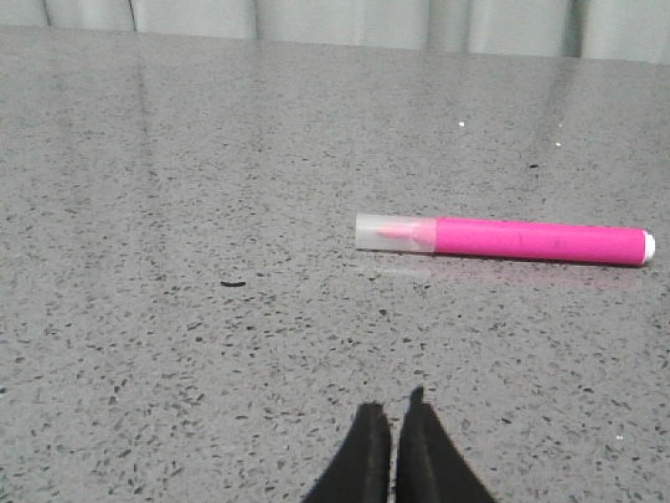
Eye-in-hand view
**Let's figure out how wide the pen seen at (379, 232) is. Measure in mm. Roughly is fine. Answer in JSON.**
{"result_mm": 15}

**How long is the pen seen at (379, 232) from one end to the other (mm)? Roughly is fine. Answer in JSON.**
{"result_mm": 129}

**How much distance separates the camera from the pen seen at (379, 232) (mm)? Roughly is fine. Answer in JSON.**
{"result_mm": 268}

